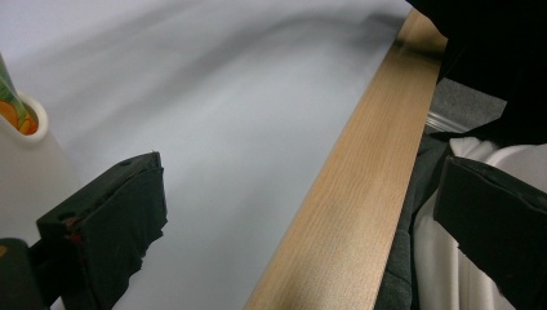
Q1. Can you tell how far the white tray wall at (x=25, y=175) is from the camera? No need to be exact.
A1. 10cm

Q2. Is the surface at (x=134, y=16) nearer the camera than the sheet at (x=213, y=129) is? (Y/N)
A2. N

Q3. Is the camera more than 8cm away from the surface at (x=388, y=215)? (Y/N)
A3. Y

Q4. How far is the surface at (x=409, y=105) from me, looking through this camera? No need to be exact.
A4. 26cm

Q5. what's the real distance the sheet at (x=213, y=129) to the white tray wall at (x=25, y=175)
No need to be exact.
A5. 10cm

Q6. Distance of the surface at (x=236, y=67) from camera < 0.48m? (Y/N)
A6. Y

